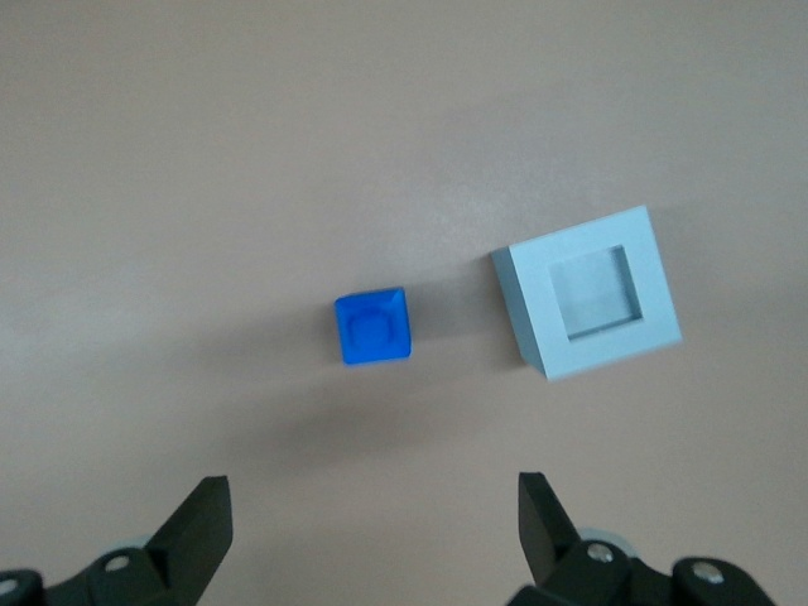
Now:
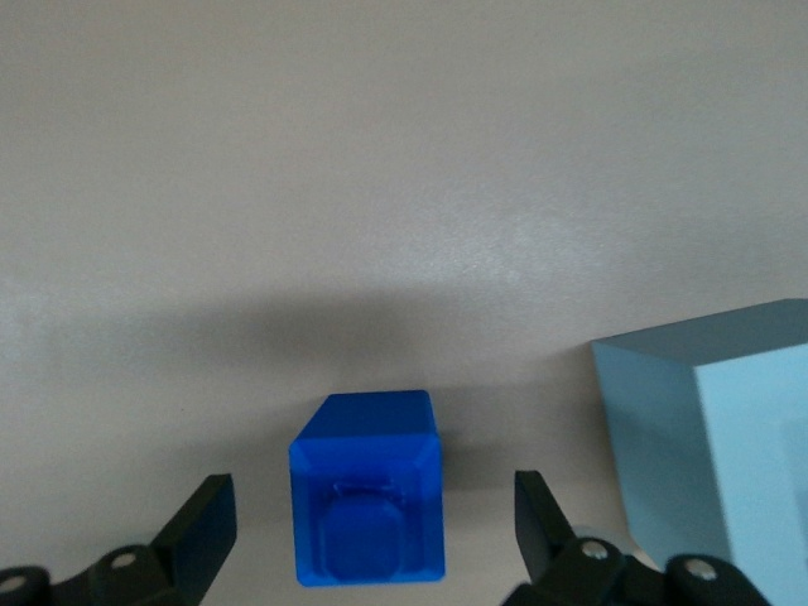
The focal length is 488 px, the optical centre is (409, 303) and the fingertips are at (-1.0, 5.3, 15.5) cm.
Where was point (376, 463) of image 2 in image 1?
[374, 304]
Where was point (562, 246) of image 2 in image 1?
[470, 201]
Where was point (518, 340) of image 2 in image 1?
[449, 256]
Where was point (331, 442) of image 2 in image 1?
[352, 296]
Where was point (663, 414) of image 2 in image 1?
[508, 277]
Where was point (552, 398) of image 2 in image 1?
[471, 285]
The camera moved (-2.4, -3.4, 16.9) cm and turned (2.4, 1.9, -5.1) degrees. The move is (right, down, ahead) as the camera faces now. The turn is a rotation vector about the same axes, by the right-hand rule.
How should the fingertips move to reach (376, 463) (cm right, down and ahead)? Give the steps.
In image 1: (374, 304)
Lens distortion: small
Corrected for the turn = (374, 304) rotated by (-2.4, -1.9, 5.1) degrees = (357, 321)
Parallax in y = 321 - 463 = -142 px
Pixels from centre = 321 - 303 = 18 px
Depth = (focal length · move down - pixels from centre · move ahead) / parallax = (488 · (-3.4) - 18 · 16.9) / (-142) = (-1659.2 - 304.2) / (-142) = -1963.4 / (-142) = 13.8 cm
Right of the camera = (x - centre x) · depth / focal length = (376 - 409) · 13.8 / 488 = -0.9 cm
Down from the camera = (y - centre y) · depth / focal length = (463 - 303) · 13.8 / 488 = 4.5 cm
Offset = (right, down, depth) - fingertips = (-0.9, 4.5, 13.8) - (-1.0, 5.3, 15.5) = (0.1, -0.8, -1.7) cm
Between the fingers? maybe
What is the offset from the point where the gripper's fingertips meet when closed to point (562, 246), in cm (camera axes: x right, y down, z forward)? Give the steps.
In image 1: (470, 201)
Lens distortion: small
Corrected for the turn = (470, 201) rotated by (-2.4, -1.9, 5.1) degrees = (461, 228)
Parallax in x = 461 - 562 = -101 px
Pixels from centre = 461 - 409 = 52 px
Depth = (focal length · move right - pixels from centre · move ahead) / parallax = (488 · (-2.4) - 52 · 16.9) / (-101) = (-1171.2 - 878.8) / (-101) = -2050 / (-101) = 20.3 cm
Right of the camera = (x - centre x) · depth / focal length = (562 - 409) · 20.3 / 488 = 6.4 cm
Down from the camera = (y - centre y) · depth / focal length = (246 - 303) · 20.3 / 488 = -2.4 cm
Offset = (right, down, depth) - fingertips = (6.4, -2.4, 20.3) - (-1.0, 5.3, 15.5) = (7.4, -7.7, 4.8) cm
Between the fingers? no
